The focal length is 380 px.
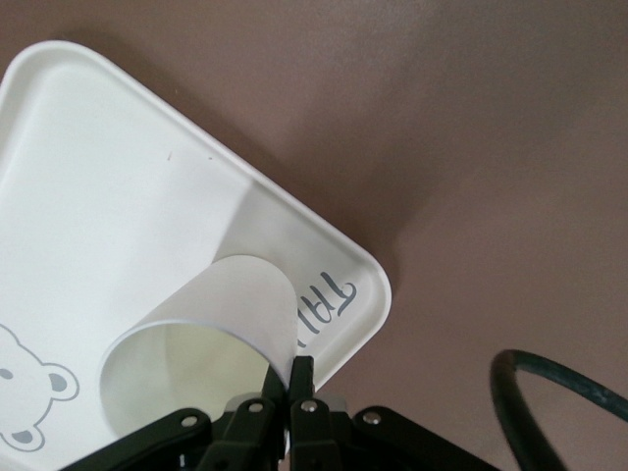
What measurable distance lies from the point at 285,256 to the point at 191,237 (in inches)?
2.05

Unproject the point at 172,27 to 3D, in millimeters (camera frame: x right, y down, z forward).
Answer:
(-66, -97, 174)

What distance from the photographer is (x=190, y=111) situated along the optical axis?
0.613 ft

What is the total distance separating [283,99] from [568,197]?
15.2cm

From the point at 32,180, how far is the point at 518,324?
28.1 cm

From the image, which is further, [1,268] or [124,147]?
[1,268]

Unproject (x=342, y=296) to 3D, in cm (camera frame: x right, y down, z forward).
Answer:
(1.5, 3.4, 21.6)

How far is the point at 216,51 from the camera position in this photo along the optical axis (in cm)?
17.6

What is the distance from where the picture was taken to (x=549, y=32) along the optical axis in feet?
0.545

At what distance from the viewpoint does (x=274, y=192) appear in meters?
0.195

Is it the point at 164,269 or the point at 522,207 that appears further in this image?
the point at 164,269

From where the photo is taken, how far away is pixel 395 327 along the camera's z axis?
0.736 feet

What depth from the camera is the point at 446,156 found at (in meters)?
0.188

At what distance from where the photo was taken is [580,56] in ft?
0.553

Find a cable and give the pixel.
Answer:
(559, 373)

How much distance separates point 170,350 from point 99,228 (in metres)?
0.084

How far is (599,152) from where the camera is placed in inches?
7.20

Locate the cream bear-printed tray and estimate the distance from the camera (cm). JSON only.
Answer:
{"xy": [87, 195], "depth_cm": 20.2}

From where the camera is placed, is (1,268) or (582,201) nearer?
(582,201)
